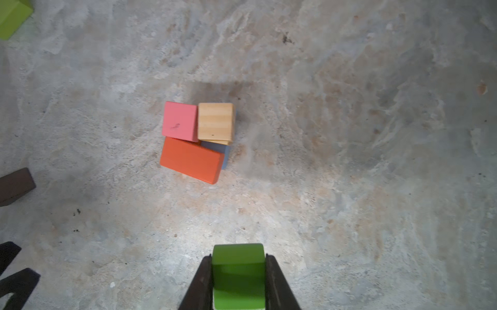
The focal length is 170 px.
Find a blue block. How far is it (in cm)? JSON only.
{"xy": [220, 147], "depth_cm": 18.0}
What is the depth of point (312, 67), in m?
0.17
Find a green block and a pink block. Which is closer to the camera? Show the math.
Green block: pixel (239, 261), depth ≈ 9.1 cm
Pink block: pixel (180, 113), depth ≈ 15.4 cm
Depths: 9.1 < 15.4
Closer: green block
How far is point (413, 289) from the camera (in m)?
0.17
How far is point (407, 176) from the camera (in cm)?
16.6
